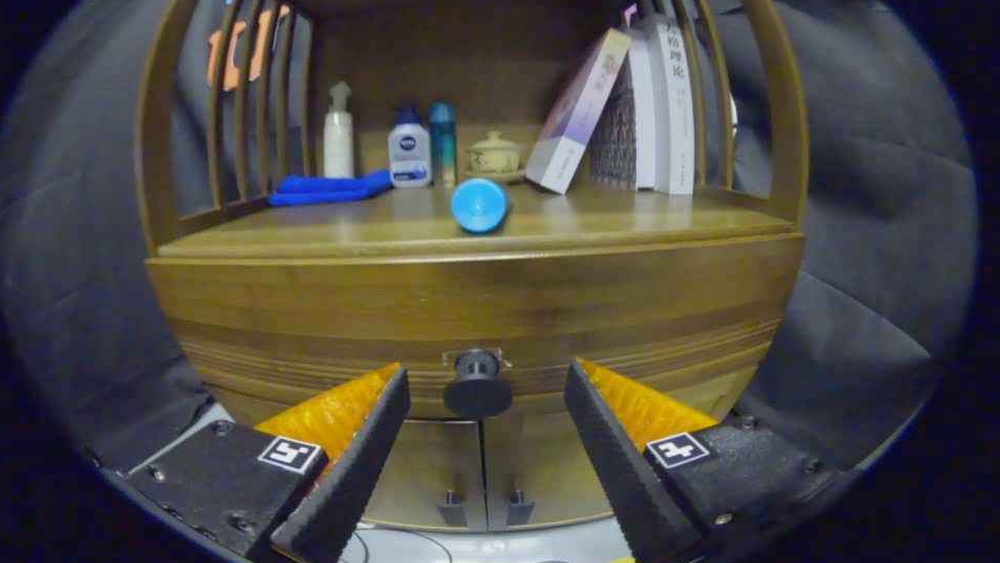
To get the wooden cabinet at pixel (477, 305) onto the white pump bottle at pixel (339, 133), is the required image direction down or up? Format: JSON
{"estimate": "up"}
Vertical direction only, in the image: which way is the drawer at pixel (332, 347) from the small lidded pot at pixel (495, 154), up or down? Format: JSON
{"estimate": "down"}
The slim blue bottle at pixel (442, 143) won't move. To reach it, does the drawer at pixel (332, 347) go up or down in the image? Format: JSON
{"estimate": "up"}
